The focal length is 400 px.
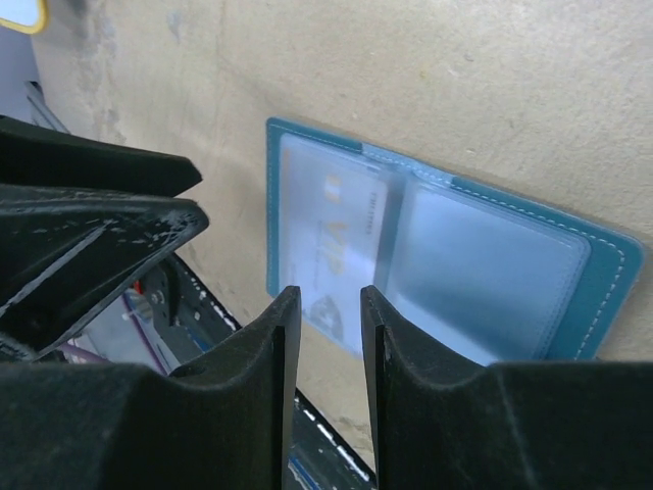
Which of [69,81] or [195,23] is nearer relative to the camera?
[195,23]

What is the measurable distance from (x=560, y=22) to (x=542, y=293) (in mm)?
74

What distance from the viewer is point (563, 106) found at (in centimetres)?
10.9

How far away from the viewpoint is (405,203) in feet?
0.474

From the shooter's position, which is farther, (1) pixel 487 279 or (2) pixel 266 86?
(2) pixel 266 86

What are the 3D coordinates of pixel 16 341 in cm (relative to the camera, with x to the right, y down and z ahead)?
(-11.1, 3.2, 13.9)

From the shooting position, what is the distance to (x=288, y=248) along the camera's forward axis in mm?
205

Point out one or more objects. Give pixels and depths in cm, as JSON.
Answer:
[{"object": "pale grey-white card", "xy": [333, 235], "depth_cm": 17.7}, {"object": "blue bifold card holder", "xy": [481, 276], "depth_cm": 13.0}]

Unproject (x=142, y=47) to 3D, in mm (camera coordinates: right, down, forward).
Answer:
(-131, -139, 271)

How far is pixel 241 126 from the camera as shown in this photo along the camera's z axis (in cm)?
21.9

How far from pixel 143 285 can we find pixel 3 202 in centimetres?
29.5

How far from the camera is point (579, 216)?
4.53 inches

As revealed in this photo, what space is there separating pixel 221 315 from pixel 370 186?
0.668ft

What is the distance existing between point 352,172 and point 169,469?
0.428 feet

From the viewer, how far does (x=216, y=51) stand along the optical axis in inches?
8.39

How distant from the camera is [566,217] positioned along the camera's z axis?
11.2cm

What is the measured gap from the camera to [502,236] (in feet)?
0.397

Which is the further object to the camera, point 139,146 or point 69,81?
point 69,81
